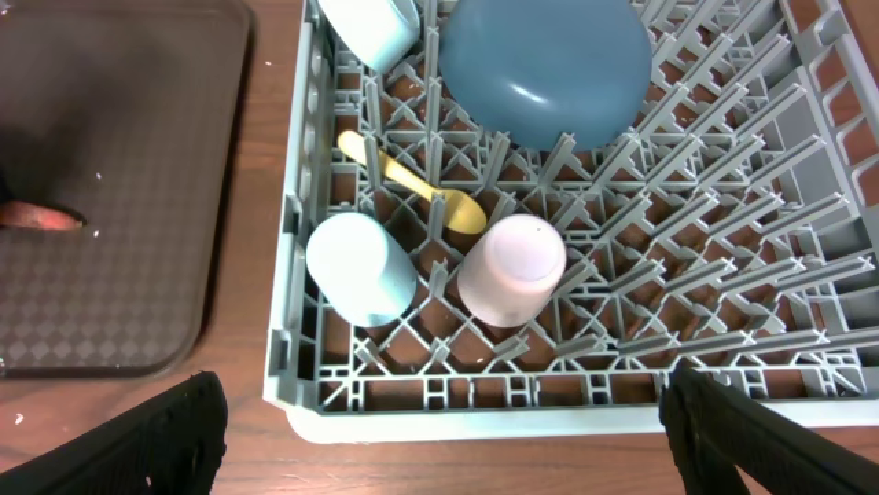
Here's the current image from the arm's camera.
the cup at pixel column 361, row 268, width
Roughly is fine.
~2 inches.
